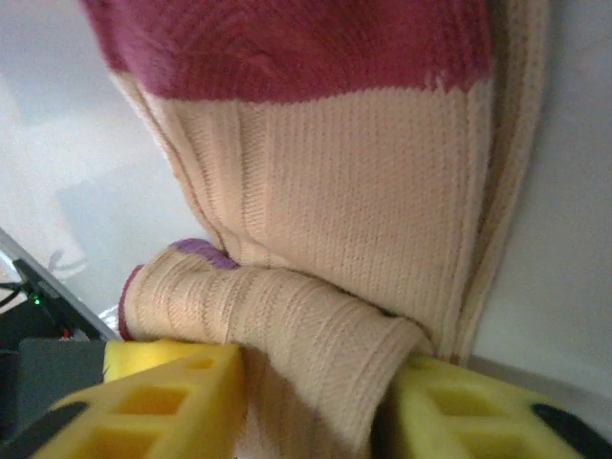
The in-plane displacement between the gripper axis and the sock at (354,172) amounts to 0.9 centimetres to the right and 4.8 centimetres up.
